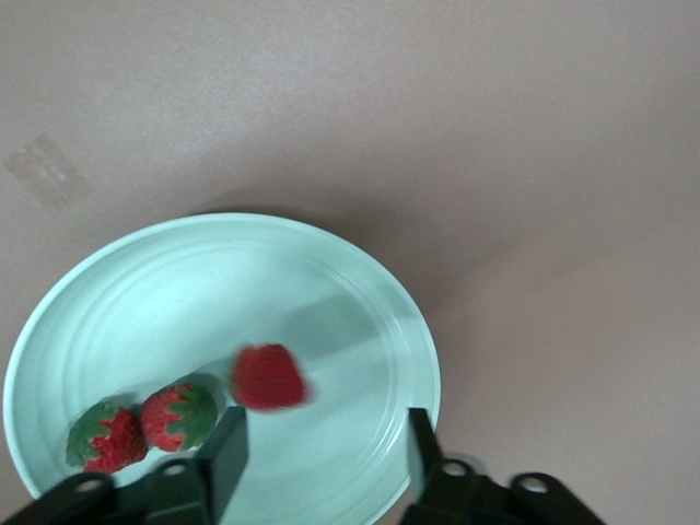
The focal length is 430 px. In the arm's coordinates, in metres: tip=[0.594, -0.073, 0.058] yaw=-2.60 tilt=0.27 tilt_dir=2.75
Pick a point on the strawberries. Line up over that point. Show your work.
Strawberries: pixel (268, 378)
Spot straight below the gripper: (314, 353)
Error right in the picture ≈ -0.023 m
Error up in the picture ≈ 0.002 m
Picture right, in the arm's axes = (cos(yaw), sin(yaw)) = (cos(-2.60), sin(-2.60)) = (-0.857, -0.516)
Picture up, in the arm's axes = (-sin(yaw), cos(yaw)) = (0.516, -0.857)
Move = error right × picture right + error up × picture up = -0.023 × (-0.857, -0.516) + 0.002 × (0.516, -0.857) = (0.021, 0.010) m
Target = tip + move = (0.594, -0.073) + (0.021, 0.010) = (0.615, -0.063) m
Distance to move = √(0.021² + 0.010²) = 0.023 m
Lined up to begin with (within 0.02 m)? 0.023 ≥ 0.02, so no
